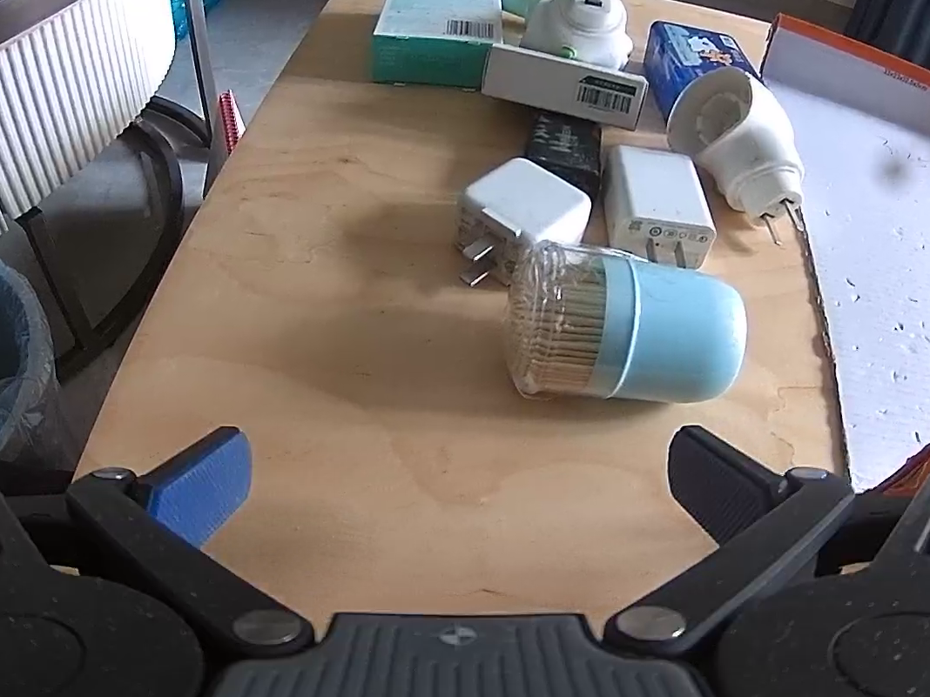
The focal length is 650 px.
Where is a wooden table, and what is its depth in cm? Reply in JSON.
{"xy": [326, 352], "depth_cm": 21.9}
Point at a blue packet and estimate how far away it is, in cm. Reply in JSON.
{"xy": [697, 52], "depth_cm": 34.2}
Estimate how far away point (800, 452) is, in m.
0.20
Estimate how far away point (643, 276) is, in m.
0.19
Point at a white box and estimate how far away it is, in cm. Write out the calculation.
Pixel: (566, 87)
Edge pixels: (485, 68), (642, 105)
Size in pixels = √((642 − 485)² + (105 − 68)²) = 161 px
Physical size ≈ 7.5 cm
Distance = focal length × physical size ÷ size in pixels = 650 × 7.5 ÷ 161 = 30.3 cm
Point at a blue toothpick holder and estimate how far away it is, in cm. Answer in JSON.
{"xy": [627, 331], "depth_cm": 18.3}
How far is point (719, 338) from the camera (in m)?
0.19
